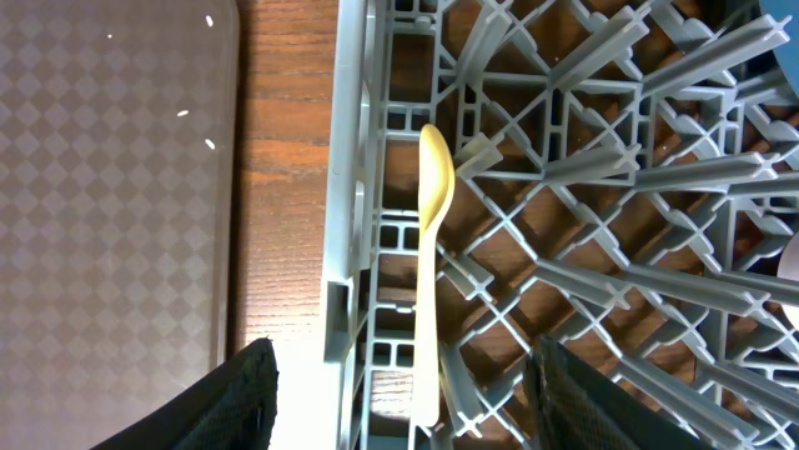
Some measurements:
**Question:** How much distance separates the camera from the yellow spoon? Give it in millimetres. Format: JSON
**Answer:** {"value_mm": 151}

**Question:** In the image from the wrist camera, what shift lines the gripper up on the yellow spoon? Give it in millimetres. Format: JSON Count right and up as positive.
**Answer:** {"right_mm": 15, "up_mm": 26}

